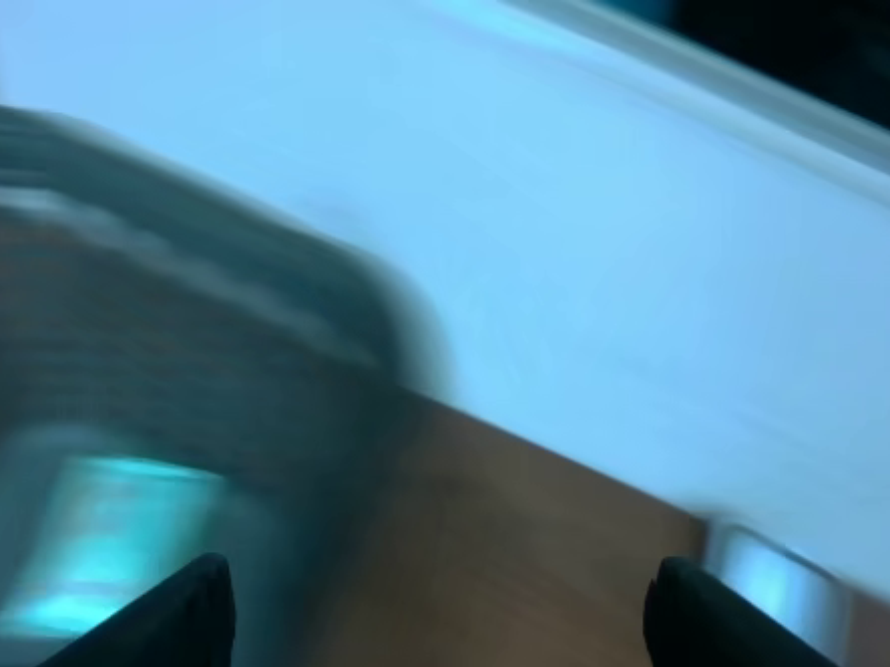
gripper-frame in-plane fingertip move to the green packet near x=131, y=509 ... left 22.5 cm, then down 23.4 cm
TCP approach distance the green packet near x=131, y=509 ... 30.9 cm
